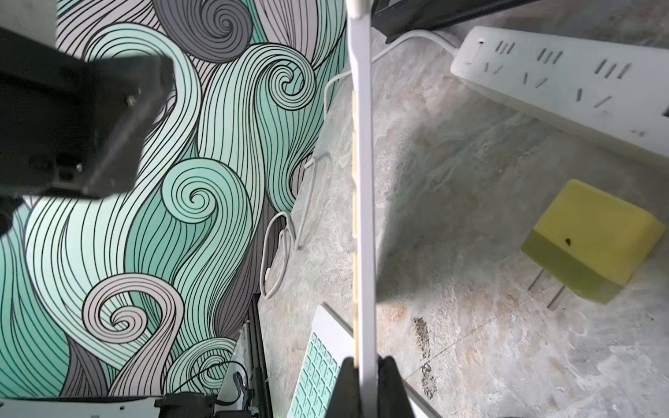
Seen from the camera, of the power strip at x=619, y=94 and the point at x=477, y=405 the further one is the point at x=477, y=405.
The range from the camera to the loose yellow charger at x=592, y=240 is 126 millimeters.
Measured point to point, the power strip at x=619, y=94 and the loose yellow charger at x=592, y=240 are 67 millimeters apart.
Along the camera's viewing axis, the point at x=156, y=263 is 687 millimeters out.
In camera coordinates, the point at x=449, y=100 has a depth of 281 millimeters.
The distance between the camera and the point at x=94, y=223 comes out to 626 millimeters.
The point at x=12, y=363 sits 664 millimeters from the camera.
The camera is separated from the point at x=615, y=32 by 159 millimeters.
